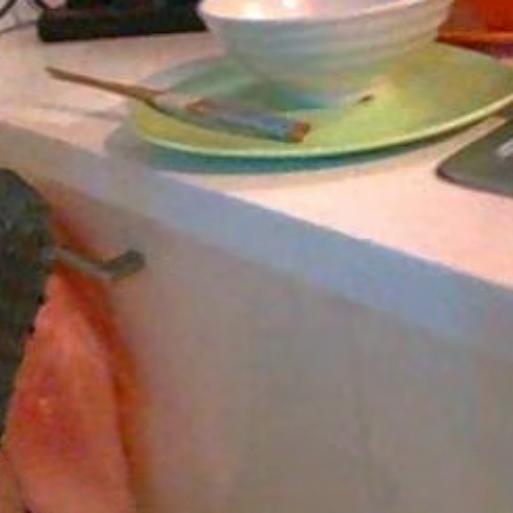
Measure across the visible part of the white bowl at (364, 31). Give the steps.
Physical span ≈ 12.4 cm
Edges: (226, 49), (442, 22)
Span in the image = √((442 - 226)² + (49 - 22)²) = 218 px
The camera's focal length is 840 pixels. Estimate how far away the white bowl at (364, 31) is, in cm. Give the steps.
Distance = focal length × physical span / span in the image = 840 × 12.4 / 218 = 47.8 cm
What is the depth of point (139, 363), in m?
0.594
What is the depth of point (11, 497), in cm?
63.5
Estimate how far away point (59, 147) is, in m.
0.545
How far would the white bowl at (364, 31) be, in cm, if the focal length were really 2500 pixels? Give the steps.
Distance = focal length × physical span / span in the image = 2500 × 12.4 / 218 = 142.2 cm
